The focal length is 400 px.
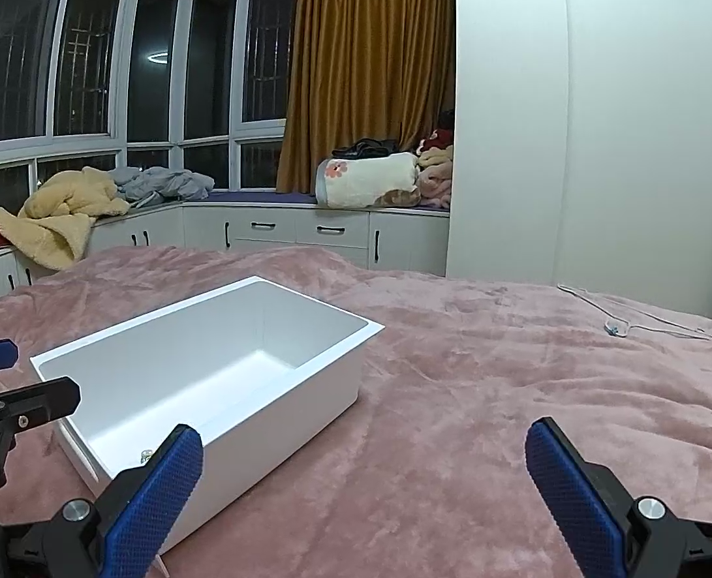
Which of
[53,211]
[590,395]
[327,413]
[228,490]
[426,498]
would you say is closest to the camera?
[228,490]

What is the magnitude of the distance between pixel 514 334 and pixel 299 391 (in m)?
0.409

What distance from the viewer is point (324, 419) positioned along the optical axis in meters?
0.378

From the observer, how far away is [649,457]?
1.027 feet

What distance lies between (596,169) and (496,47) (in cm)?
53.3

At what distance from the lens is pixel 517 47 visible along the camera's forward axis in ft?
3.557

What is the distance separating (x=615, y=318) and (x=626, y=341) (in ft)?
0.362

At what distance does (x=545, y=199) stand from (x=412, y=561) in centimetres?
124.8

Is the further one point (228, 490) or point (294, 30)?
point (294, 30)

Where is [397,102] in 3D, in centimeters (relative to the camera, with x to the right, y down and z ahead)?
(21.9, -102.6, 202.4)

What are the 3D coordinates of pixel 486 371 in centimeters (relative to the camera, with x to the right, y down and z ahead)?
(17.2, 10.8, 50.2)

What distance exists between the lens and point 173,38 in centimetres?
235.8

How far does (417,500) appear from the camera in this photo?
0.991 ft

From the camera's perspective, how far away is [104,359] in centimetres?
31.4

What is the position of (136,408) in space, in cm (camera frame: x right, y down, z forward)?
(-22.8, 12.0, 35.6)

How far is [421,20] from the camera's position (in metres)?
1.802

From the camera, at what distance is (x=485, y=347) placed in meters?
0.562

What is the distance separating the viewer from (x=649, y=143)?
3.487 feet

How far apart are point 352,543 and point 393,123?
84.12 inches

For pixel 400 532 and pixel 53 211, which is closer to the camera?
pixel 400 532

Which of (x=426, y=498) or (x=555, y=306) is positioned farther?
(x=555, y=306)

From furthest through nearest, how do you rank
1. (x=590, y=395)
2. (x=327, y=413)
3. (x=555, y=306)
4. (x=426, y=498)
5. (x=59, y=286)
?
(x=59, y=286) → (x=555, y=306) → (x=590, y=395) → (x=327, y=413) → (x=426, y=498)

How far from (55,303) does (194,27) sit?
2.698 meters
